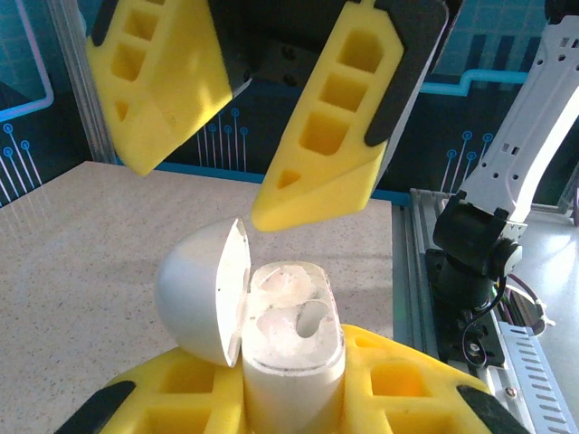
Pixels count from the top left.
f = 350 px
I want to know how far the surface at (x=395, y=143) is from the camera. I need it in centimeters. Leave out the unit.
10.1

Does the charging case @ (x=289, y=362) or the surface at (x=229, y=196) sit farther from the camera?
surface at (x=229, y=196)

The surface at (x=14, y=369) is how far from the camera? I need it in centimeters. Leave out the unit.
37.3

